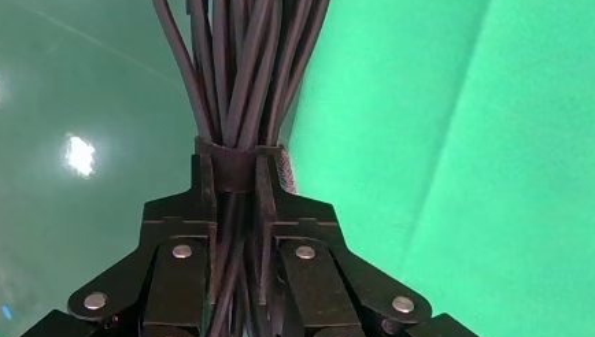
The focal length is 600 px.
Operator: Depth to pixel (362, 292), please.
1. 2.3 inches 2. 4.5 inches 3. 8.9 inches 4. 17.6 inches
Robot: 2
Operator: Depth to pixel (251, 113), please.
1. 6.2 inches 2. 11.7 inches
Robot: 1
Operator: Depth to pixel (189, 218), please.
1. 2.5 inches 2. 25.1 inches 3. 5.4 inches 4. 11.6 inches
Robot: 3
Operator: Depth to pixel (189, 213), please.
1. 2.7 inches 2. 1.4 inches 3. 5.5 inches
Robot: 3
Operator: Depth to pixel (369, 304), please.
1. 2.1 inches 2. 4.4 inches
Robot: 2
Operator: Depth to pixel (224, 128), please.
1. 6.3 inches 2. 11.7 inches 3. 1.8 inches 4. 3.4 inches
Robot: 1
